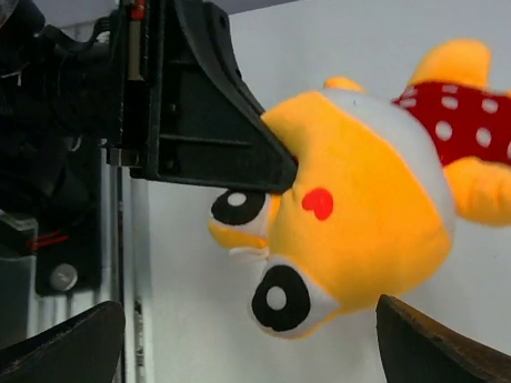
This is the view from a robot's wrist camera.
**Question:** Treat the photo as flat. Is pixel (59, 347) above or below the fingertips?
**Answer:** below

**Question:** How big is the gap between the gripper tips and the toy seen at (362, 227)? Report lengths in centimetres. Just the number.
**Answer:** 6.2

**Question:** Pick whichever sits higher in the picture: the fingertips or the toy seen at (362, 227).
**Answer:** the toy seen at (362, 227)

